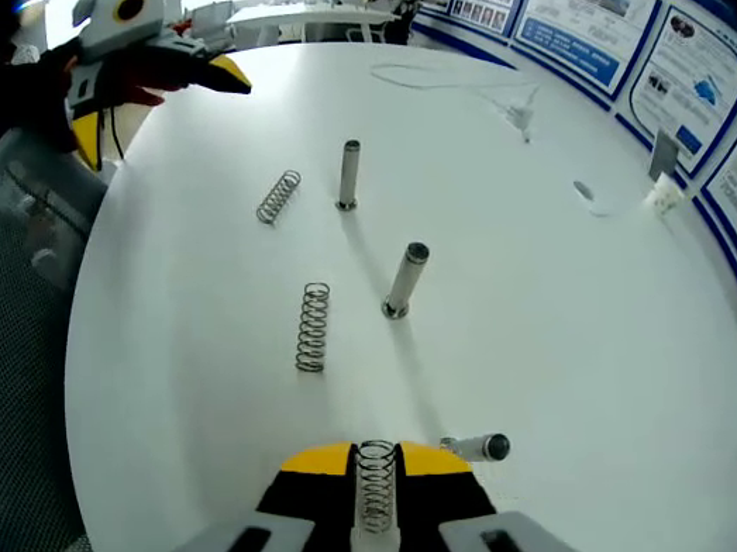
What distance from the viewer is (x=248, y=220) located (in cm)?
21.2

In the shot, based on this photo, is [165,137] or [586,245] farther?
[165,137]

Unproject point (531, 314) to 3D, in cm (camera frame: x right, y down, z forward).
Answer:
(12.1, 2.7, 19.5)

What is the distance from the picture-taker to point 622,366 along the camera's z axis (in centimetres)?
17.8

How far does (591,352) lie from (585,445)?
0.250 feet

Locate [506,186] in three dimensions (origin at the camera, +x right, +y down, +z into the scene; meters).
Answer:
(0.146, -0.099, 0.284)

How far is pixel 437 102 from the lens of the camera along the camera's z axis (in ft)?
1.299

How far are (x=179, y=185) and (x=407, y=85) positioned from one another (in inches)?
15.42

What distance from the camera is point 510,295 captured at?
0.202 meters

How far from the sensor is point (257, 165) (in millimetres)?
252

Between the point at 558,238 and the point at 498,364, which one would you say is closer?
the point at 498,364

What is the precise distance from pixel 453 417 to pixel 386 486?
55 millimetres

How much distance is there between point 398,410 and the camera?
148 mm

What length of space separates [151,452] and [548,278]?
31.3cm

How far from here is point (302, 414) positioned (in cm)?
14.1

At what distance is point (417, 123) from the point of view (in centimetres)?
33.7

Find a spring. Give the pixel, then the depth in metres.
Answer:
(375, 499), 0.117 metres

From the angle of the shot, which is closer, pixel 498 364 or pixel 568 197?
pixel 498 364
